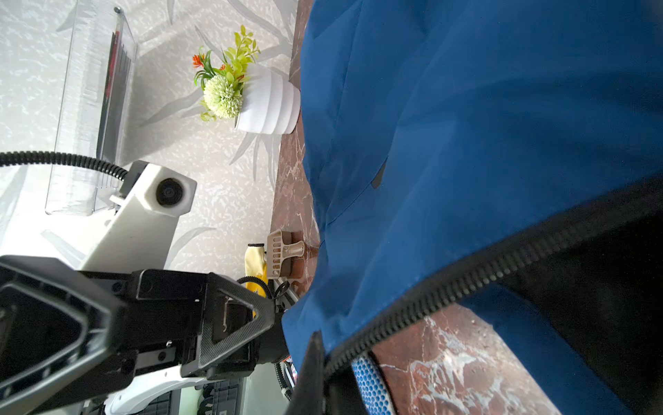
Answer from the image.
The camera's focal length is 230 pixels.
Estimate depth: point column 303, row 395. 2.5 in
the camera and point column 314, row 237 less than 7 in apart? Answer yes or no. No
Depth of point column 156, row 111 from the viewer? 20.9 in
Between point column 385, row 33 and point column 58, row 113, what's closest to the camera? Point column 385, row 33
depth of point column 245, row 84 16.2 in
